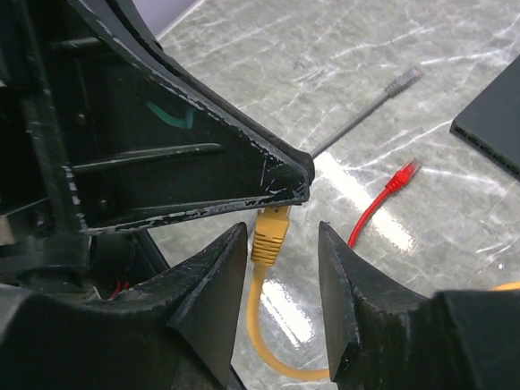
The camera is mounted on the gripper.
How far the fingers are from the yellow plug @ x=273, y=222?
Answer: 1.1 cm
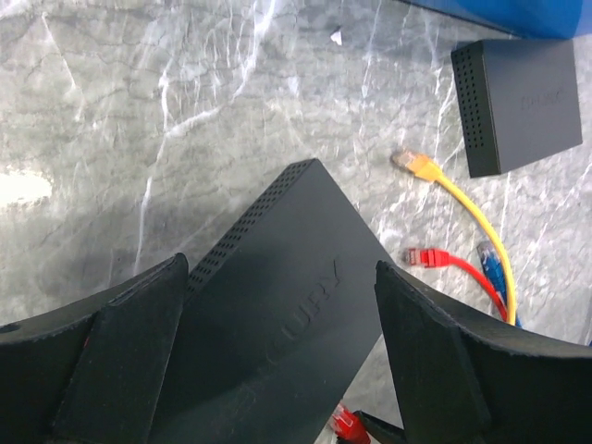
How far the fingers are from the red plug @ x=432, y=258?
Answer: 15.0 cm
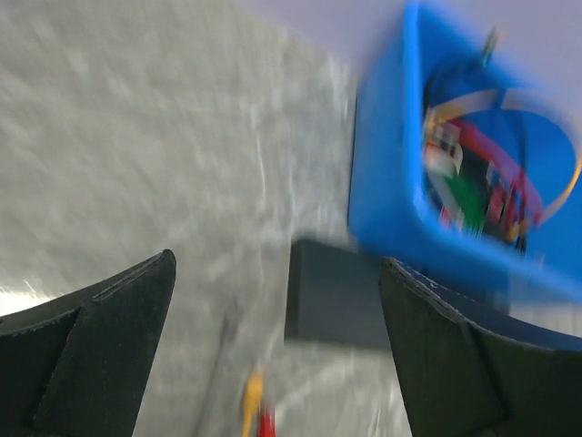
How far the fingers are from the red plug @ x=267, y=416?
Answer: 19.8 cm
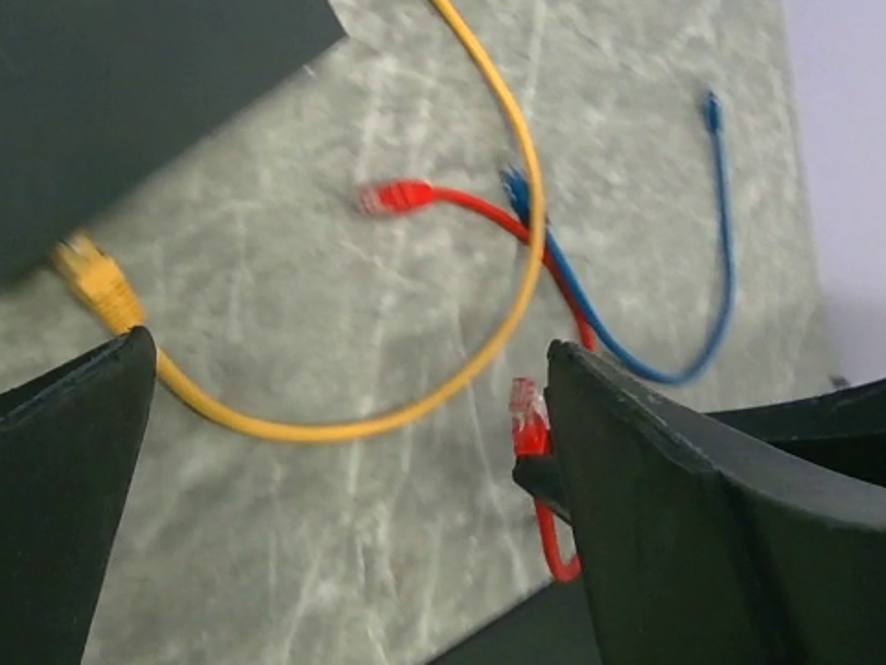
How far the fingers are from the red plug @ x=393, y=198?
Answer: 17.2 cm
